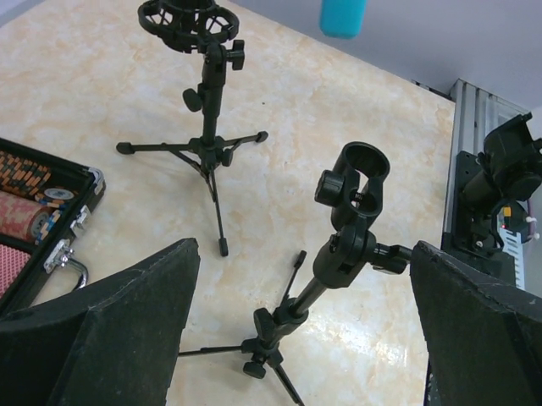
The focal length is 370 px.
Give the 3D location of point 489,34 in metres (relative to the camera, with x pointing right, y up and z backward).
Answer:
(0.404, 0.313, -0.641)

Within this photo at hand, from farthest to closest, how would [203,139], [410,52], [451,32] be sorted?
[410,52]
[451,32]
[203,139]

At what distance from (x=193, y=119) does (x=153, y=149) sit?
0.324ft

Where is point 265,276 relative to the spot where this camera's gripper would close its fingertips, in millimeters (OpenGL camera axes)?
(-18, -67, -283)

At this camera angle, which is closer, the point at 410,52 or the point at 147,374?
the point at 147,374

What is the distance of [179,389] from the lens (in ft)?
1.165

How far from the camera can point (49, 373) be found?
0.067 m

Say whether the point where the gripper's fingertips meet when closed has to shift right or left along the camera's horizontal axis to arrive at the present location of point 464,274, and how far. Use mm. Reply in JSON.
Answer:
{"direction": "right", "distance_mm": 43}

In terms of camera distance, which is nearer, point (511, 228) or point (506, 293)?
point (506, 293)

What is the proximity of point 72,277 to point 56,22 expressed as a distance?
0.423m

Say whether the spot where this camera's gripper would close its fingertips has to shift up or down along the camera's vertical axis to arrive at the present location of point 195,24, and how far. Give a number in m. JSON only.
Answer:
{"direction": "up", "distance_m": 0.195}

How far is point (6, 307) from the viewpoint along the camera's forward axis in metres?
0.332

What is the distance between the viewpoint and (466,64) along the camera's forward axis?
699 mm

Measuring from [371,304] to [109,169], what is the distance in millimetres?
361

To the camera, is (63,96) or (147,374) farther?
(63,96)

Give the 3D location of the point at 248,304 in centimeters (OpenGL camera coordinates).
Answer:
(-2.4, -11.3, -41.0)

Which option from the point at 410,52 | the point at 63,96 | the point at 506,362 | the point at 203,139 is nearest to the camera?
the point at 506,362

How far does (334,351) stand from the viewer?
15.76 inches

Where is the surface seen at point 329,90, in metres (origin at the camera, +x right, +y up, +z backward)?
(0.102, 0.197, -0.630)

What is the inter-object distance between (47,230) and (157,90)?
0.889 ft

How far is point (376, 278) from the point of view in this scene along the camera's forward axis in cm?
45.7

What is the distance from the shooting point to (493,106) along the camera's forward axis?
70.4 centimetres

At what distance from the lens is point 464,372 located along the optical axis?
0.094 m

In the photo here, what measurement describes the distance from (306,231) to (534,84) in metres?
0.583

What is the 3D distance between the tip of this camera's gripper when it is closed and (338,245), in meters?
0.023

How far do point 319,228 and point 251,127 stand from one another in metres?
0.187

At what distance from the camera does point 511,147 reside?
1.445 ft
